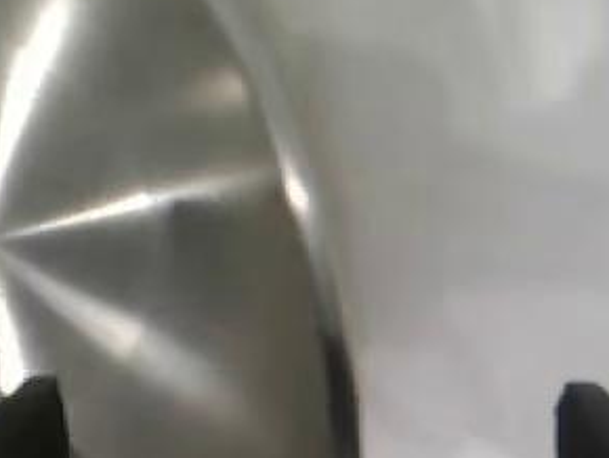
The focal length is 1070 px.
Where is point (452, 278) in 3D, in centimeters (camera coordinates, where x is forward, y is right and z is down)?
(22.7, 3.1, 1.0)

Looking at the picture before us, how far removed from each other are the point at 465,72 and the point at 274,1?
4.4 centimetres

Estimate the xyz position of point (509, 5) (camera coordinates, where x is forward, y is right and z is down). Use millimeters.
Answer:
(209, 40, -44)

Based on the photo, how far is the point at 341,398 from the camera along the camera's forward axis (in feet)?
0.791

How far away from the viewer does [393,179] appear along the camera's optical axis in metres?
0.227

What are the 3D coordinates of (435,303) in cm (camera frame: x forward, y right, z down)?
(22.9, 2.8, 1.6)

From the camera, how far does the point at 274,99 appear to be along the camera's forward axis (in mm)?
231

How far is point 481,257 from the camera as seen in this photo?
0.223 meters

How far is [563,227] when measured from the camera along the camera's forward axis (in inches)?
8.46

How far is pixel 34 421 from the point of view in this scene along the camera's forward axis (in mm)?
110

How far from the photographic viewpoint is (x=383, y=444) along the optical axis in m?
0.242

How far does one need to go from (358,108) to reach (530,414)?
2.90 inches

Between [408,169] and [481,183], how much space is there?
16 mm

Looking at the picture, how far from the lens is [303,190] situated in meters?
0.234

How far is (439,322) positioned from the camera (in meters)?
0.230

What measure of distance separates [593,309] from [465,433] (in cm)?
4.0
